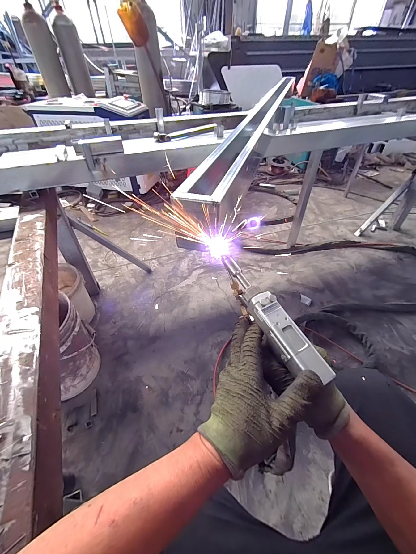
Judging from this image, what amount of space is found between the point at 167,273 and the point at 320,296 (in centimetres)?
90.1

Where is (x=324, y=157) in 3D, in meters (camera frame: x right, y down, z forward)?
(1.155, -1.179, 2.325)

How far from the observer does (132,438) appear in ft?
2.814

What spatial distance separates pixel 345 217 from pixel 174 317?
5.306 ft

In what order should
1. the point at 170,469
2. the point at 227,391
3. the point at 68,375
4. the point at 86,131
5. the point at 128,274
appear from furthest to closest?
the point at 128,274
the point at 86,131
the point at 68,375
the point at 227,391
the point at 170,469

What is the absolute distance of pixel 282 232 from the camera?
1.720m

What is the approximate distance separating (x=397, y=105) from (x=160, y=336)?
2.024 meters

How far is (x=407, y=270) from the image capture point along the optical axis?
1.454 m

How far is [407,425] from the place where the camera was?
43.6 centimetres

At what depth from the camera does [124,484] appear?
0.241m

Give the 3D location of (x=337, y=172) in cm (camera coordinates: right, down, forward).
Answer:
(131.0, -106.2, 237.8)

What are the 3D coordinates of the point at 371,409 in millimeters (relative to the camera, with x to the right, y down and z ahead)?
(325, 262, 466)

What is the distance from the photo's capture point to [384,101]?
1.435 meters

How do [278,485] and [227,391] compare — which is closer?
[227,391]

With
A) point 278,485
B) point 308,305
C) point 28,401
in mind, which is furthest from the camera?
point 308,305

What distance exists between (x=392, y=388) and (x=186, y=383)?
725mm

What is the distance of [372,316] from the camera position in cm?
122.6

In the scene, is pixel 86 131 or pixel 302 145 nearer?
pixel 86 131

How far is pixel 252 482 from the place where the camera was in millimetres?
757

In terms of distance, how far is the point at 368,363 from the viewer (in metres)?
1.020

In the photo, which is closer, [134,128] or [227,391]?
[227,391]

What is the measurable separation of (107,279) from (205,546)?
1255 millimetres

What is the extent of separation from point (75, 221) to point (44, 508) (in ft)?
3.523
